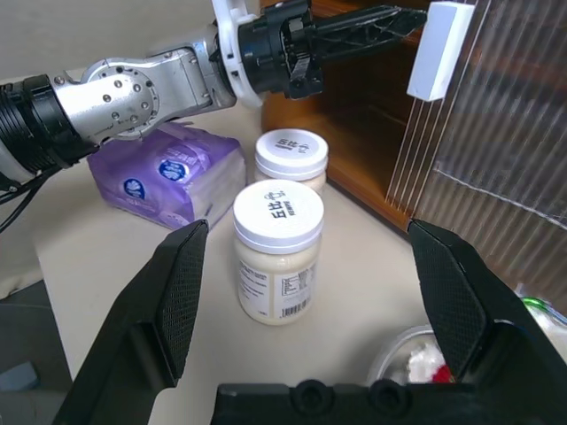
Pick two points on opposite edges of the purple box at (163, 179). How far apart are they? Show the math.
Actual span ~ 9.2 cm
Endpoints: (152, 220), (180, 125)
Apparent span = sqrt((180 - 152)**2 + (220 - 125)**2) = 99 px
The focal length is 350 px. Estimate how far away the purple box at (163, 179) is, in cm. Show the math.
Distance = focal length * actual span / apparent span = 350 * 9.2 / 99 = 32.5 cm
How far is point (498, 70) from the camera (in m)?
0.212
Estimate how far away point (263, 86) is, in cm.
23.9
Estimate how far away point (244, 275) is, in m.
0.234
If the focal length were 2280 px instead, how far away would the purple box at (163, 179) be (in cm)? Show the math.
Distance = focal length * actual span / apparent span = 2280 * 9.2 / 99 = 211.9 cm
